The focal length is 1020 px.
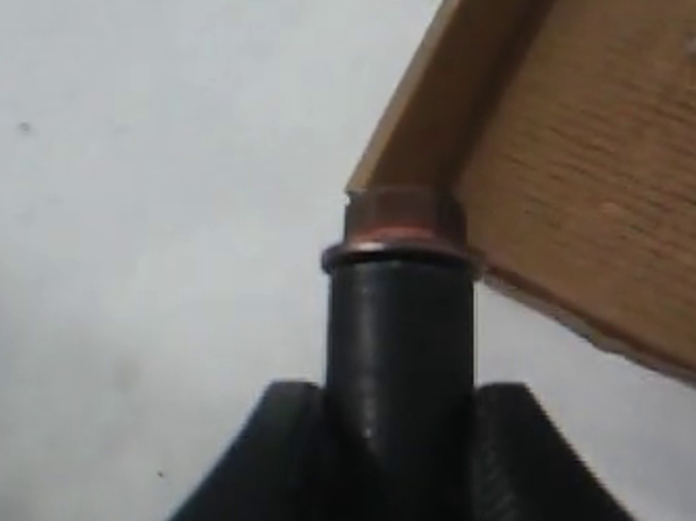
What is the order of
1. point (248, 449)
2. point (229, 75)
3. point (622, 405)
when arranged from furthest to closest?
point (229, 75), point (622, 405), point (248, 449)

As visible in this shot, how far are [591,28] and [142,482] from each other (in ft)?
0.595

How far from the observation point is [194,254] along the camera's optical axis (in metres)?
0.310

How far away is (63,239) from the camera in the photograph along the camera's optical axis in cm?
32.6

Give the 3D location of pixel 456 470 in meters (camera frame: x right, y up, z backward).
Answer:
(0.012, -0.022, -0.112)

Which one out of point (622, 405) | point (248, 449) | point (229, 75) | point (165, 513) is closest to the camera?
point (248, 449)

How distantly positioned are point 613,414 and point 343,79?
0.128m

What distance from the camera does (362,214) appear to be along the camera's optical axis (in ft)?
0.402

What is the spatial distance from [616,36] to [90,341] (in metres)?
0.179

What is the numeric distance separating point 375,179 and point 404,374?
0.153 m

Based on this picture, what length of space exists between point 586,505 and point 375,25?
0.793ft

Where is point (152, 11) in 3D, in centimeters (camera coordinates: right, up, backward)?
(-6.5, 8.4, -34.0)

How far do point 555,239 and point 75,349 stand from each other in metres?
0.147

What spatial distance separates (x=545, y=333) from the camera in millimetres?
271

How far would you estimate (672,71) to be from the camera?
27.6cm

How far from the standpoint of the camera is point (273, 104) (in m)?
0.316

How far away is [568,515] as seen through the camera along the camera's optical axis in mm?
88

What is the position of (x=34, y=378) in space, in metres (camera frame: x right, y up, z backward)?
(-0.093, -0.035, -0.316)

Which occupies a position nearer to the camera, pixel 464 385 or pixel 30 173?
pixel 464 385

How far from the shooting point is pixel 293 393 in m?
0.114

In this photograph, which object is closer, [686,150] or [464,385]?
[464,385]

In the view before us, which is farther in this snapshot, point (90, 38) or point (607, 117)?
point (90, 38)

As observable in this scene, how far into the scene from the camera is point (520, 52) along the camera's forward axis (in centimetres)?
29.1
